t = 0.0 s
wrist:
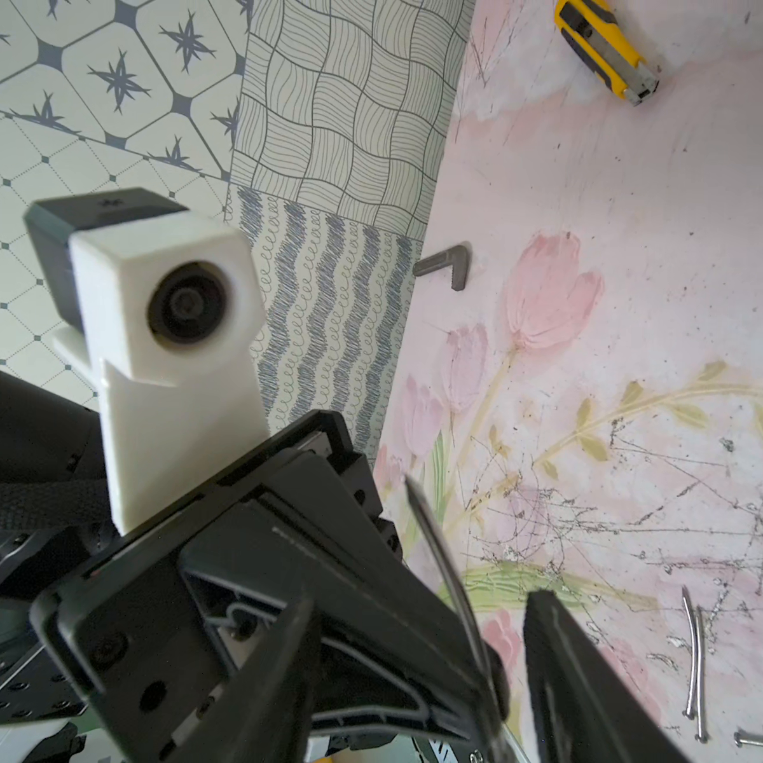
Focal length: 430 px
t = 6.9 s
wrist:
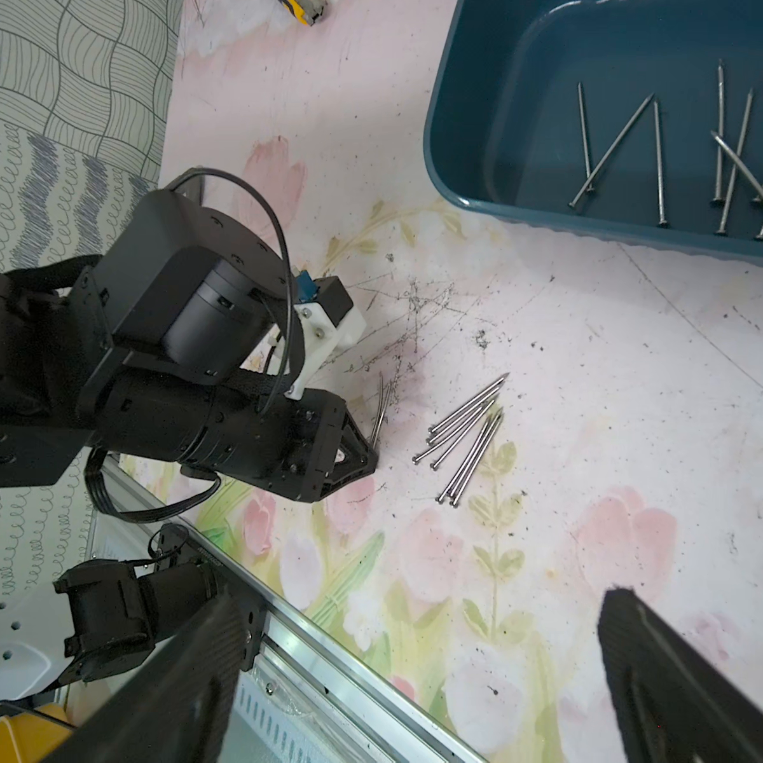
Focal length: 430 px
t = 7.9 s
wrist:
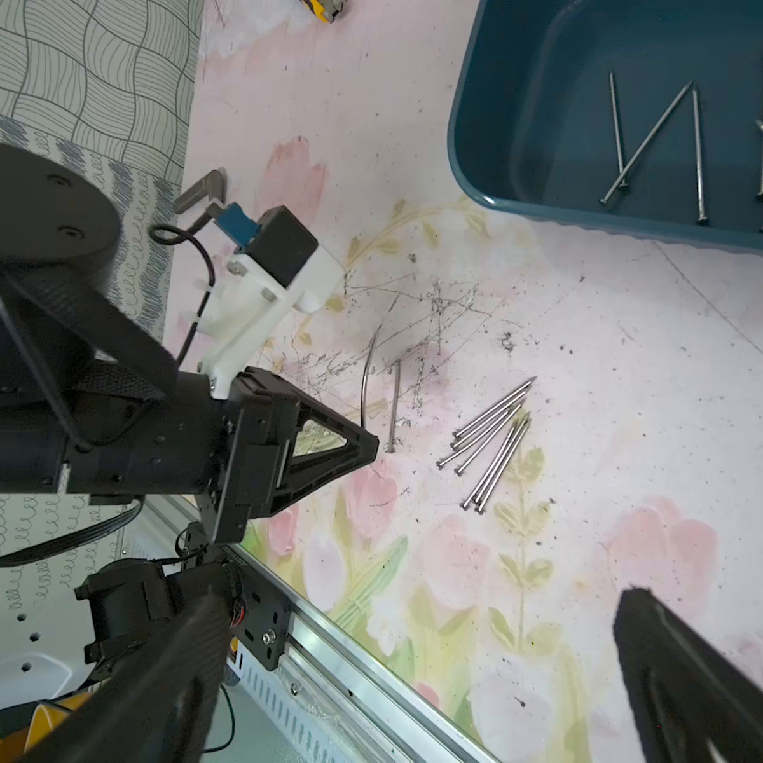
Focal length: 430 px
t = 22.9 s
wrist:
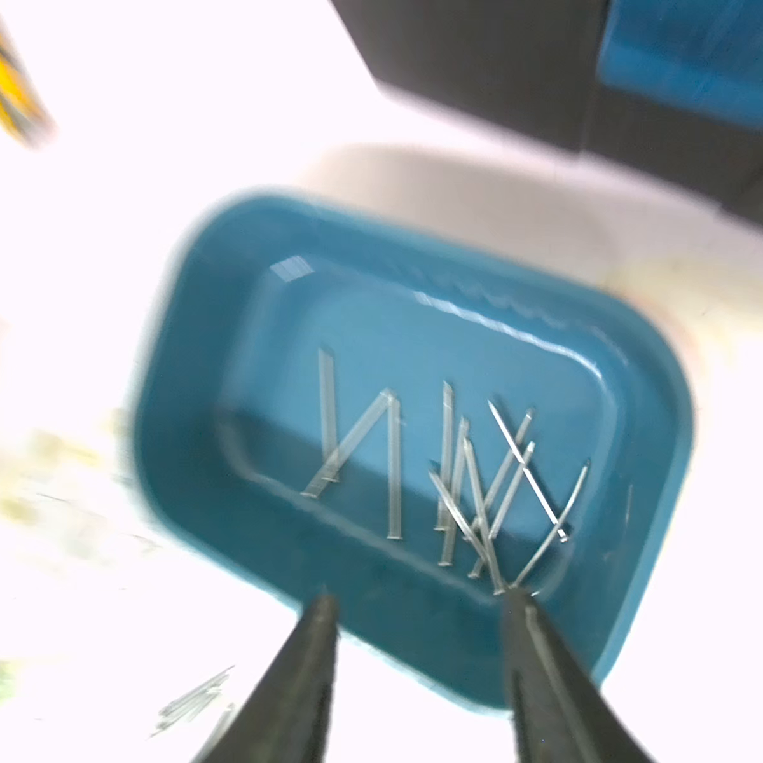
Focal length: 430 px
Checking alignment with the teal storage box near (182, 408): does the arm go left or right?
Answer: Left.
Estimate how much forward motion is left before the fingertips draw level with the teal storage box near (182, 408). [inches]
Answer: Looks like 5.6 inches.
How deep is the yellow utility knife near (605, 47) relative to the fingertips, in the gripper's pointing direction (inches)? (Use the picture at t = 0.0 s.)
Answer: That'd be 14.5 inches.
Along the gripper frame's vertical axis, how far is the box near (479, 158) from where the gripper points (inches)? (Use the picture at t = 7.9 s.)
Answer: Go 3.2 inches up.
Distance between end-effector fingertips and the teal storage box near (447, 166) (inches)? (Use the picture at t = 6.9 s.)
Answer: About 10.0 inches.
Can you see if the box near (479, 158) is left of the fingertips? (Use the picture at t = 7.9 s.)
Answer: No.
